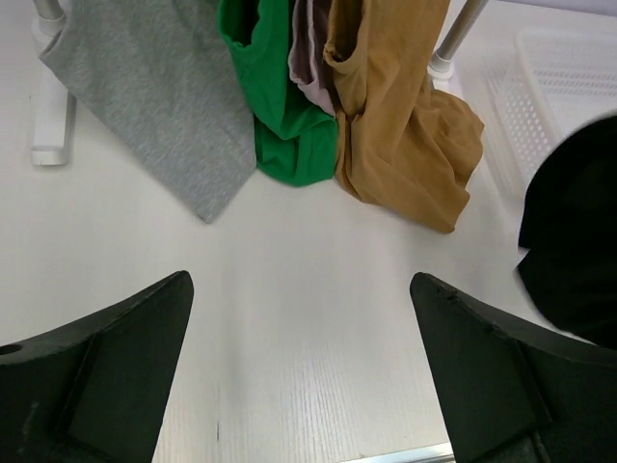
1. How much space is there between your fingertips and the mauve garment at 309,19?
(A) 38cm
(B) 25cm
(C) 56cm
B
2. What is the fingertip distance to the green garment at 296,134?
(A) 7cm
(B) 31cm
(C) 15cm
B
